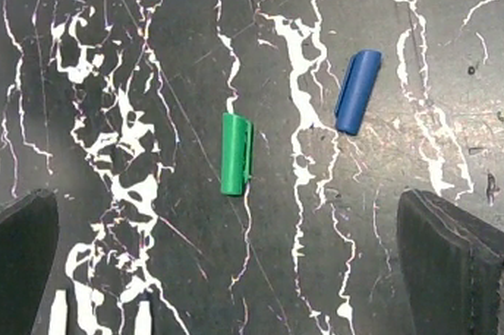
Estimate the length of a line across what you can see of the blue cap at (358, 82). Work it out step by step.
Actual size ~ 4.2 cm
Edge pixels: (342, 131), (369, 50)
Apparent size = sqrt((369 - 342)**2 + (131 - 50)**2) = 85 px
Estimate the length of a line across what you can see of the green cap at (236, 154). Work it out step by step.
Actual size ~ 4.2 cm
Edge pixels: (235, 196), (238, 115)
Apparent size = sqrt((238 - 235)**2 + (196 - 115)**2) = 81 px
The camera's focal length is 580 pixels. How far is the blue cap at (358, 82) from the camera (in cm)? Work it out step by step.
Distance from the camera = focal length * actual size / apparent size = 580 * 4.2 / 85 = 28.7 cm
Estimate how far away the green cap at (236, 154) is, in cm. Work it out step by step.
Distance from the camera = focal length * actual size / apparent size = 580 * 4.2 / 81 = 30.1 cm
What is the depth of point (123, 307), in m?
0.309
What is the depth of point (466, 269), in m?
0.104
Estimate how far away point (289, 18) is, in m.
0.304
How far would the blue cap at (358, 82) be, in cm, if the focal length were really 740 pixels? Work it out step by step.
Distance from the camera = focal length * actual size / apparent size = 740 * 4.2 / 85 = 36.6 cm
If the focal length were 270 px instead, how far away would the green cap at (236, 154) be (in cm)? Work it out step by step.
Distance from the camera = focal length * actual size / apparent size = 270 * 4.2 / 81 = 14.0 cm
